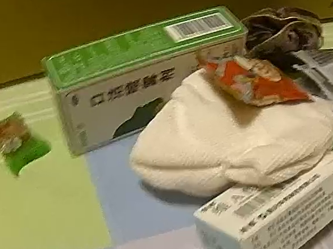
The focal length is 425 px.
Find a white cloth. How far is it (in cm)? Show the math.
Location: (231, 140)
Edge pixels: (151, 122), (314, 164)
Size in pixels = sqrt((314 - 151)^2 + (164 - 122)^2) = 168 px
True size ≈ 8.4 cm
Depth = focal length * true size / size in pixels = 425 * 8.4 / 168 = 21.2 cm
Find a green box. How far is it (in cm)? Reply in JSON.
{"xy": [134, 71], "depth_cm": 21.6}
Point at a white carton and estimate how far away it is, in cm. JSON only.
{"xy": [298, 195], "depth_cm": 19.4}
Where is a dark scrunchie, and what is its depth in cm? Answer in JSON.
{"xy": [282, 29], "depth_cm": 26.0}
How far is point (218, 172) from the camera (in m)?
0.205
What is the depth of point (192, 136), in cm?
20.5
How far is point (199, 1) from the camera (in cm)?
27.6
